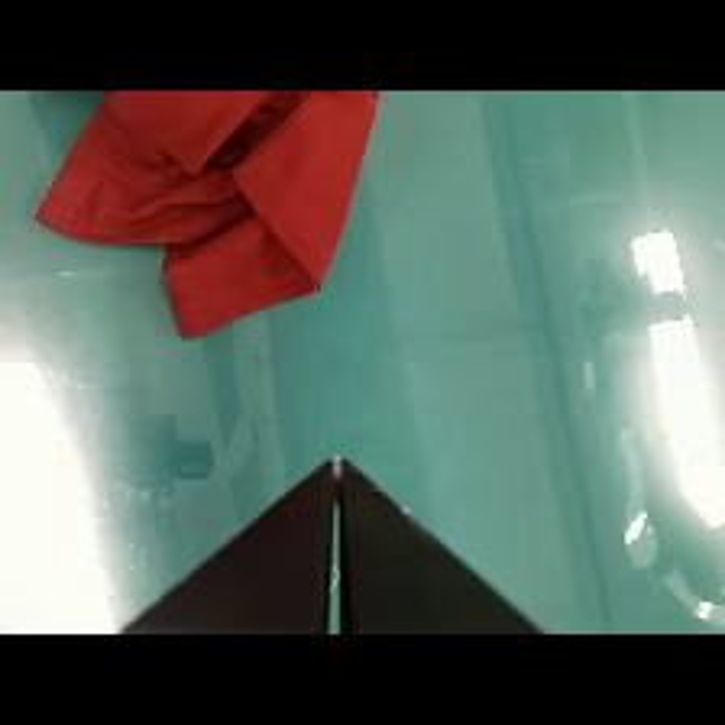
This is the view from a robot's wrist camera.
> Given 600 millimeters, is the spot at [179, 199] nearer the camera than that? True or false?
True
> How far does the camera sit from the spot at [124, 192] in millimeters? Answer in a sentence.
Relative to the camera, the spot at [124, 192] sits at a depth of 415 millimeters.
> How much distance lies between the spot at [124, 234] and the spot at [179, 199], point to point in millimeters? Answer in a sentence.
The 3D distance between the spot at [124, 234] and the spot at [179, 199] comes to 36 millimeters.
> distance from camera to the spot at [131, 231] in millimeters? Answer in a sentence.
The range from the camera to the spot at [131, 231] is 422 millimeters.
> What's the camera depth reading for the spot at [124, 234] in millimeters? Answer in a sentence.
The camera sees the spot at [124, 234] at a depth of 422 millimeters.
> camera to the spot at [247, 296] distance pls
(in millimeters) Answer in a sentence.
The spot at [247, 296] sits 434 millimeters from the camera.
